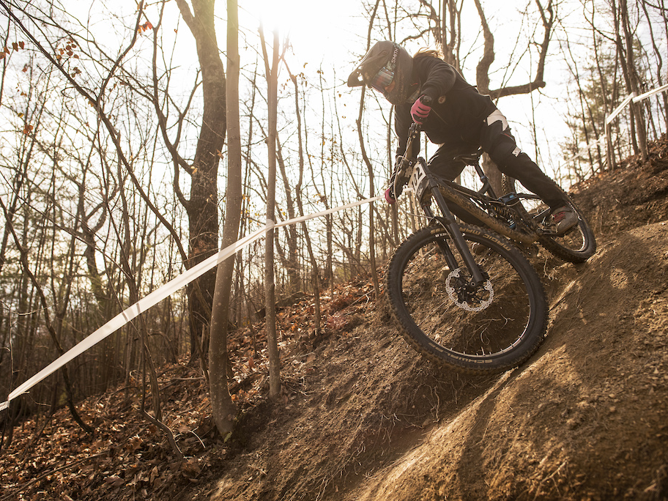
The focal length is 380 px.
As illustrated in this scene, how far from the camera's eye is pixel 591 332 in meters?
2.02

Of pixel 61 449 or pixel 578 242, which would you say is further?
pixel 61 449

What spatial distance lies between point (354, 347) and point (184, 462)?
182cm

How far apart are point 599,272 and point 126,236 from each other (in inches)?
217

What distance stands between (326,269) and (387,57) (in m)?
3.70

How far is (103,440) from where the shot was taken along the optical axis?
15.0 ft

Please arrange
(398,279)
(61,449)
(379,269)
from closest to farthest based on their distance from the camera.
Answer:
(398,279) → (61,449) → (379,269)

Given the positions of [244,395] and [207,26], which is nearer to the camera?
[244,395]

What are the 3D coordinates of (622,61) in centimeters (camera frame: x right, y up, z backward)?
(408, 267, -543)

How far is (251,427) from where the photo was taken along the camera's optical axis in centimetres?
330

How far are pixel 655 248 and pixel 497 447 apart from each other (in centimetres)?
180

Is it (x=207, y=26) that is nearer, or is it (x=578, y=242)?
(x=578, y=242)

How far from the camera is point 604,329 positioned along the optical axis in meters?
1.98

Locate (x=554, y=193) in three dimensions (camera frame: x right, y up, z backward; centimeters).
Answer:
(183, 47, -318)

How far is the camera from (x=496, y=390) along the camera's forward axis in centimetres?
217

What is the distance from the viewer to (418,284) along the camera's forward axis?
4.32 m

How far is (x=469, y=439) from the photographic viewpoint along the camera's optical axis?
1808 mm

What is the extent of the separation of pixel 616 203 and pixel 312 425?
14.1 ft

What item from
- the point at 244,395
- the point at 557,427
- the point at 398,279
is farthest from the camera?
the point at 244,395

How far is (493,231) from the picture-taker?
2694mm

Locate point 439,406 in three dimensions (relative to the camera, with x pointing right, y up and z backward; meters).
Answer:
(0.69, -1.03, -2.52)

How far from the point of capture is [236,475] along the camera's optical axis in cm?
280

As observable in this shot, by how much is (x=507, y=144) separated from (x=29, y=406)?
13793 mm
